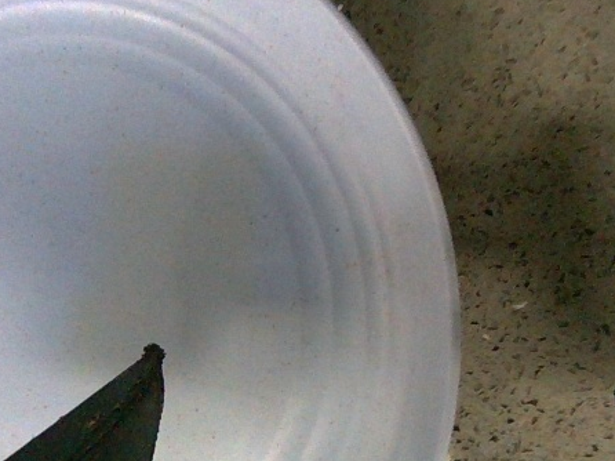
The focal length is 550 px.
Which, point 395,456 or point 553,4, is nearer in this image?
point 395,456

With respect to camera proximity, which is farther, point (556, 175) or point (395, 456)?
point (556, 175)

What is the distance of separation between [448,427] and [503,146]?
0.072 metres

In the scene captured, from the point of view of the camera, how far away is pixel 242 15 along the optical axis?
13.2 centimetres

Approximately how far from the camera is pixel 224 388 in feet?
0.439

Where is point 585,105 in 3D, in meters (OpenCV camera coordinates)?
(0.072, -0.032, 0.139)

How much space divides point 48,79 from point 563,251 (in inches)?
5.45

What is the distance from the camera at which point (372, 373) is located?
4.92 inches

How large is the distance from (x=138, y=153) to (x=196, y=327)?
0.046m

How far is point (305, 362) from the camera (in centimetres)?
13.1

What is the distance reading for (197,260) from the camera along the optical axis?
136 mm

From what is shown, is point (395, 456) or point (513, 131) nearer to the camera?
point (395, 456)

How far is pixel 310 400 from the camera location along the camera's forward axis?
0.131 meters

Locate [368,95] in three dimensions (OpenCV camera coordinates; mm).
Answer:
(14, -30, 123)

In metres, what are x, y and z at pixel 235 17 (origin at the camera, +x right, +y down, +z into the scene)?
(-0.017, -0.050, 0.133)

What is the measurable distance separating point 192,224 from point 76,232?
30 millimetres

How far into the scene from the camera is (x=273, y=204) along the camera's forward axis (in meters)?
0.133

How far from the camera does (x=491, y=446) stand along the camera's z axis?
0.441ft

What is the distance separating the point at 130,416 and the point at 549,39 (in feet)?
0.437

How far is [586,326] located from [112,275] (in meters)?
0.119

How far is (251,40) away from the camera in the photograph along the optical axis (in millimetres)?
133
